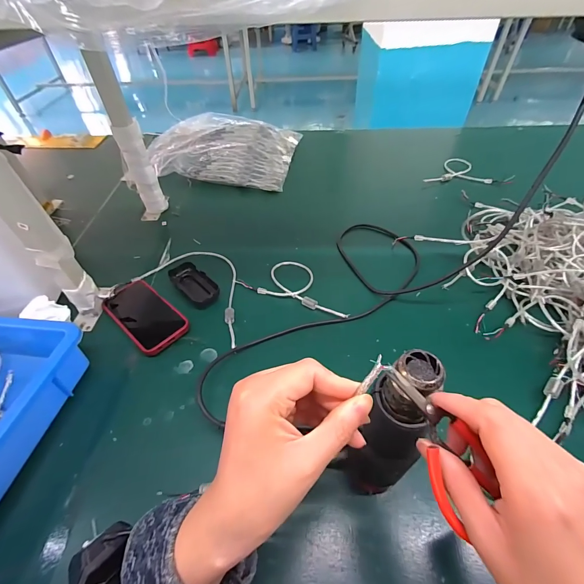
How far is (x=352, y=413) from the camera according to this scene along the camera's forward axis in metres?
0.187

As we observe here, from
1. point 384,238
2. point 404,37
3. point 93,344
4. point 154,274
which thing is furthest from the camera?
point 404,37

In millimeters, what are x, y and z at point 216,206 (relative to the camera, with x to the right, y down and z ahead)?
(-184, -207, 769)

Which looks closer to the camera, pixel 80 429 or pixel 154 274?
pixel 80 429

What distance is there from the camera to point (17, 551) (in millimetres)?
330

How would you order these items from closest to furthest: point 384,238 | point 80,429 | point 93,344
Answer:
point 80,429 → point 93,344 → point 384,238

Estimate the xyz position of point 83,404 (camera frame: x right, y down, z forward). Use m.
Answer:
(-0.286, 0.154, 0.433)

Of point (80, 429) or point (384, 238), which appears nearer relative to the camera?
point (80, 429)

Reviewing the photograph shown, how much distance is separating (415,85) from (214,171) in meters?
1.247

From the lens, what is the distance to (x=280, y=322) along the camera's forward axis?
1.745ft

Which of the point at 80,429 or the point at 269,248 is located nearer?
the point at 80,429

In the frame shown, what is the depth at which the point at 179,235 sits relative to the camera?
0.692m

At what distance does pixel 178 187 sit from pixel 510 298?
0.778 meters

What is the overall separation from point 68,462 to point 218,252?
40.8 centimetres

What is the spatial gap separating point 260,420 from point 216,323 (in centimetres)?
36.8

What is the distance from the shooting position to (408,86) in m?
1.513

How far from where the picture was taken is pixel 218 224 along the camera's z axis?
723mm

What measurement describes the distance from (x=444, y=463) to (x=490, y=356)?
0.342 meters

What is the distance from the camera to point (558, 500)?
143 millimetres

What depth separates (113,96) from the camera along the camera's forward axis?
58.6 cm

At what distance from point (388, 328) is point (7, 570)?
53.7 cm

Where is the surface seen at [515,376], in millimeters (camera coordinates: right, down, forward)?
(315, 119, 444)

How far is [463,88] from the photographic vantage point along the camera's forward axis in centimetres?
148.4
